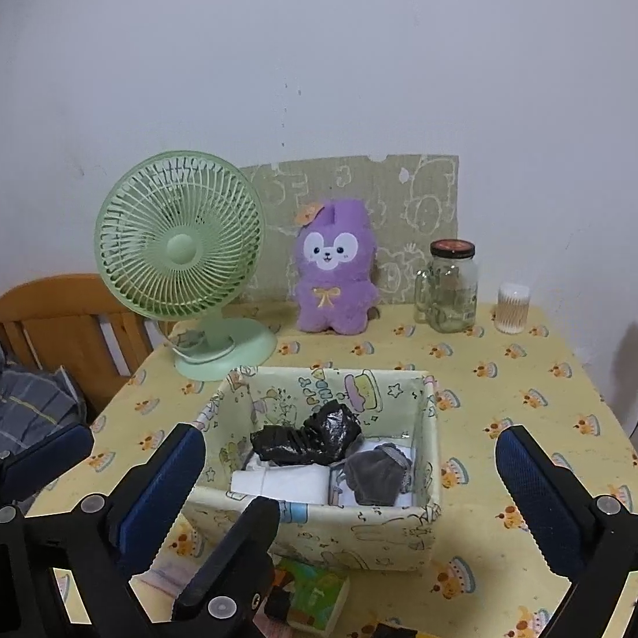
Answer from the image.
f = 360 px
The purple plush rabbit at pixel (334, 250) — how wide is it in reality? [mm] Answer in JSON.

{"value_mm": 120}

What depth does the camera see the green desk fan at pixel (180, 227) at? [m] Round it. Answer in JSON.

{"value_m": 0.35}

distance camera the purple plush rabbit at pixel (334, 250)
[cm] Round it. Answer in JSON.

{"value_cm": 56}

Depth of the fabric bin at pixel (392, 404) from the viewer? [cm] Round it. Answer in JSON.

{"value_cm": 33}

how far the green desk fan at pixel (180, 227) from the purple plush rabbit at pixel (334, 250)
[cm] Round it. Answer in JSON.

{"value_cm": 26}

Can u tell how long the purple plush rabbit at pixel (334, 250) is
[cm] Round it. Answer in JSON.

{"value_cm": 22}

